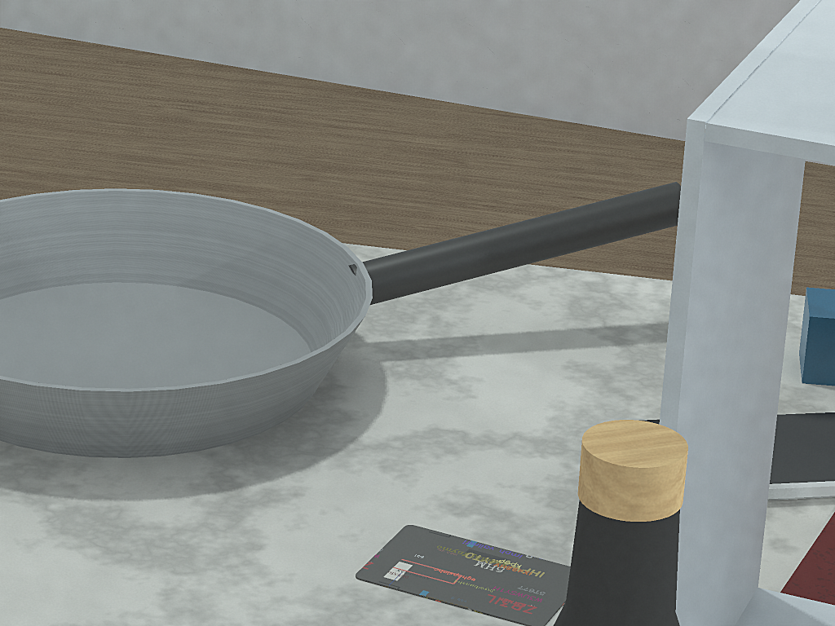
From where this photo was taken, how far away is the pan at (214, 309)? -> roughly 1.42 metres
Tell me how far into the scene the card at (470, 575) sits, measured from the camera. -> roughly 1.19 metres
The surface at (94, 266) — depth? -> roughly 1.44 metres
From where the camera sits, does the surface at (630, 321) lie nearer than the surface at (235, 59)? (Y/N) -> Y
